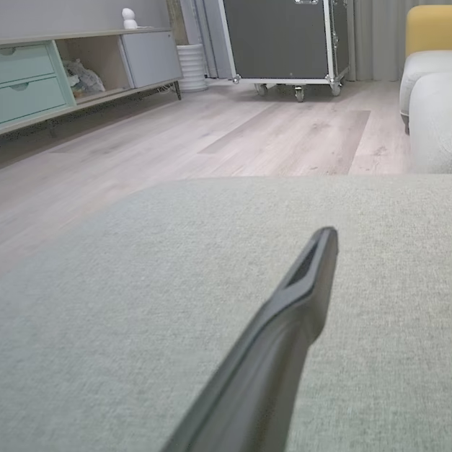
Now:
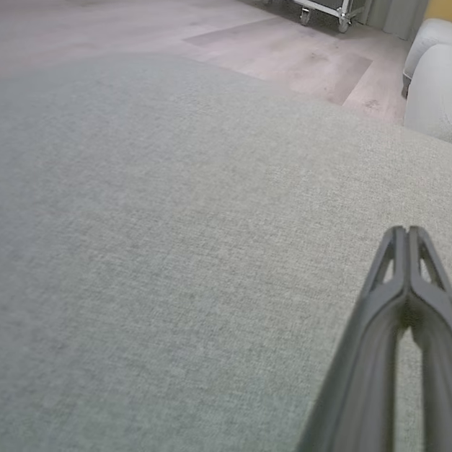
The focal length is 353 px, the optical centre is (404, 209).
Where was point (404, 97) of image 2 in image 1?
[407, 134]
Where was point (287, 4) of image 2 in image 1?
[281, 89]
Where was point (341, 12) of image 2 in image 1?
[330, 78]
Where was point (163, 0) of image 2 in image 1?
[174, 123]
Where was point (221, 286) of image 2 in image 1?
hidden
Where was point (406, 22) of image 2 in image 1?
[392, 65]
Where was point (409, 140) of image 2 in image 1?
[400, 188]
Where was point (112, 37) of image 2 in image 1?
[137, 171]
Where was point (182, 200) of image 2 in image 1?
[181, 330]
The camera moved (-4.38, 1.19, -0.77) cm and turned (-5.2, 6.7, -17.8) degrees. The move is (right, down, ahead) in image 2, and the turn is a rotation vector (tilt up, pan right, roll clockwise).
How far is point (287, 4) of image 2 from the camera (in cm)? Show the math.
In image 1: (281, 89)
Lens distortion: small
With the camera's turn undone = (281, 89) rotated by (5.2, -6.7, 17.8) degrees = (279, 4)
Parallax in x = 279 - 287 = -8 px, too small to triangulate
Depth ≈ 263.5 cm
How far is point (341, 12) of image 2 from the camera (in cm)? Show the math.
In image 1: (330, 78)
Lens distortion: small
With the camera's turn undone = (330, 78) rotated by (5.2, -6.7, 17.8) degrees = (335, 12)
Parallax in x = 335 - 341 = -6 px, too small to triangulate
Depth ≈ 232.3 cm
